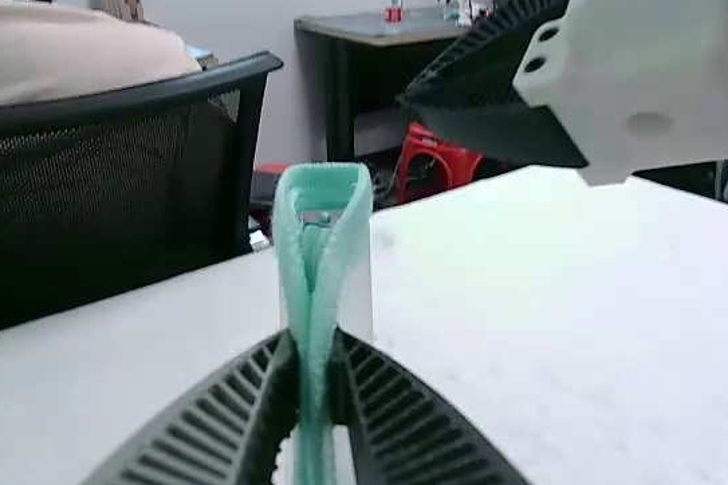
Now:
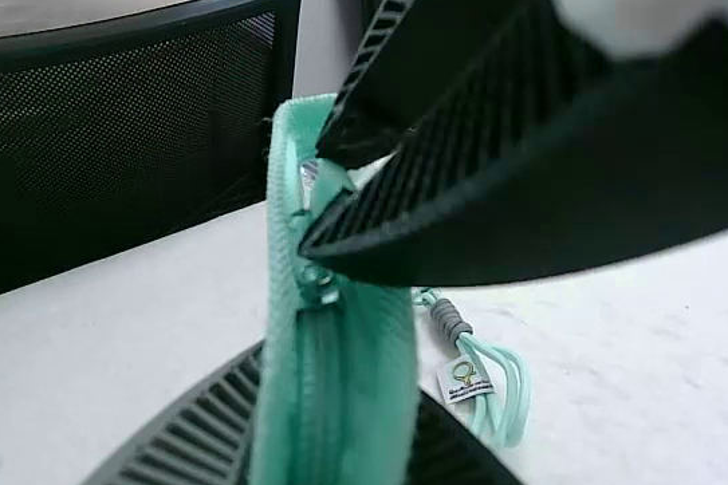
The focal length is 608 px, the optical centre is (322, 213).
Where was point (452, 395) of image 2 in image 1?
hidden
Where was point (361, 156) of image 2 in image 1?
moved
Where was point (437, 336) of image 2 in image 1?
hidden
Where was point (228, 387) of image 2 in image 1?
on the gripper
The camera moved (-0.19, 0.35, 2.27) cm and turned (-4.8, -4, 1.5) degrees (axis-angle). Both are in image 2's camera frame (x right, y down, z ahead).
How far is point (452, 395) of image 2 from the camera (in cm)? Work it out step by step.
In image 1: hidden, so can't triangulate
Depth by eye ≈ 29.7 cm
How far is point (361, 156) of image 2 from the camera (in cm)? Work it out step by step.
In image 1: it moved, so can't triangulate
Depth by eye ≈ 14.3 cm
